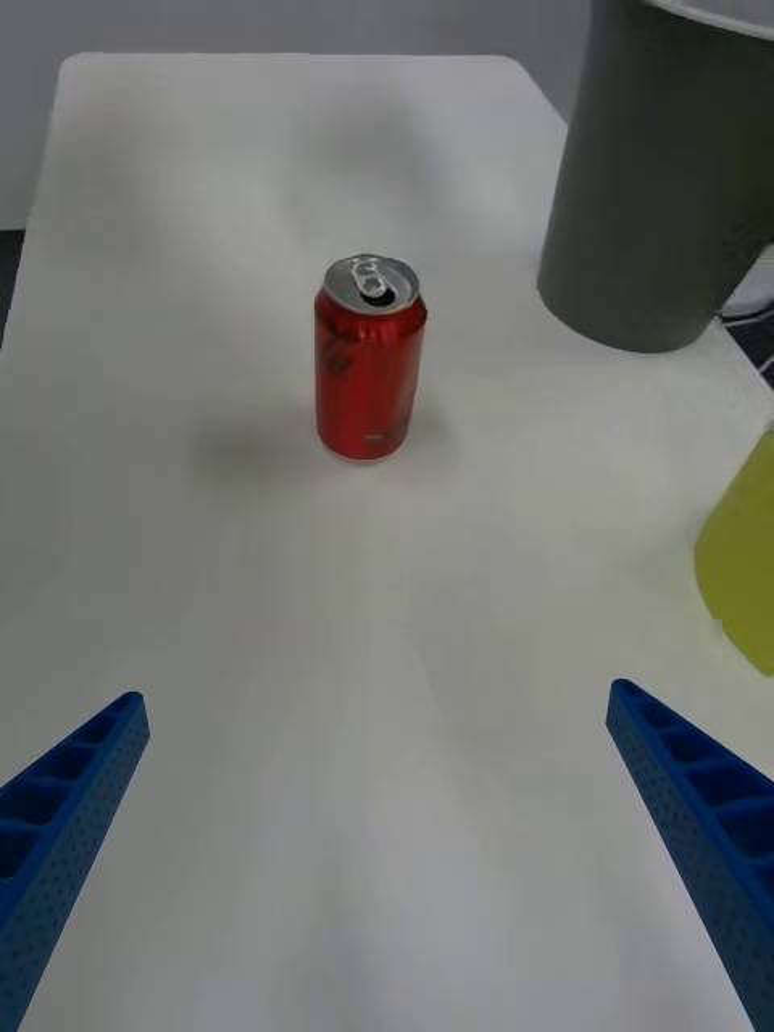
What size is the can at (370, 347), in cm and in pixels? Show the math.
True span ≈ 12.8 cm
Edge pixels: (370, 255), (370, 458)
Apparent span = 458 - 255 = 203 px
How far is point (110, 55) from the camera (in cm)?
79.5
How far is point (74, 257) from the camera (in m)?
0.546
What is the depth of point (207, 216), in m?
0.602
